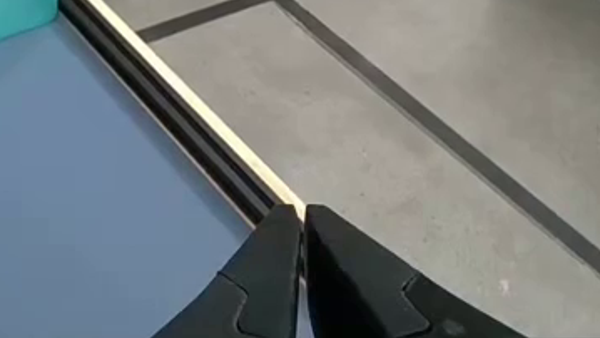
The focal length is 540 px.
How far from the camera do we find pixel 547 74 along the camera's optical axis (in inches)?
79.98

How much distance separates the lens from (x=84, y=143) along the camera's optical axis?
1.320 feet

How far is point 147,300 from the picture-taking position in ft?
1.117

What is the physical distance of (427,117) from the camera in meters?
1.774

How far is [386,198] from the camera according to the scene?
60.95 inches

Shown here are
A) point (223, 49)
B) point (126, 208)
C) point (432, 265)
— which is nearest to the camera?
point (126, 208)

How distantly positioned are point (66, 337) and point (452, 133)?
1.578 metres

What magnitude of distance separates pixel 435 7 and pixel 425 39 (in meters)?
0.231

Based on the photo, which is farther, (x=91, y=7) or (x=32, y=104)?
(x=91, y=7)

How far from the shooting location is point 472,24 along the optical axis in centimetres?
214.6

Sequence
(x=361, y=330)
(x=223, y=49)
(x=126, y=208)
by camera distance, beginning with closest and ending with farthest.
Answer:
(x=361, y=330) → (x=126, y=208) → (x=223, y=49)

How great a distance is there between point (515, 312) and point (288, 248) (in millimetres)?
1467

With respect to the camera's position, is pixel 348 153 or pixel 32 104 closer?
pixel 32 104

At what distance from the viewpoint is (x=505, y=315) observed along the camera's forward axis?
1.398m

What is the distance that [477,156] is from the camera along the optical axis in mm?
1710

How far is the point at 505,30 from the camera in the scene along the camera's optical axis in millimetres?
2162

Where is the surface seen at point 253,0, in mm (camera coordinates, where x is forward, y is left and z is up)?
(1991, 176, 627)

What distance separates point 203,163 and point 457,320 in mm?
355

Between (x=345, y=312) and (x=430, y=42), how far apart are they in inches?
81.21

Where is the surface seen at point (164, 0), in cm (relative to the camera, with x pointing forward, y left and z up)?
(189.9, 48.8, 60.5)

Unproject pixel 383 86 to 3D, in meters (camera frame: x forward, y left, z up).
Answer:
(1.827, -0.274, 0.278)

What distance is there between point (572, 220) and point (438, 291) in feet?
5.696
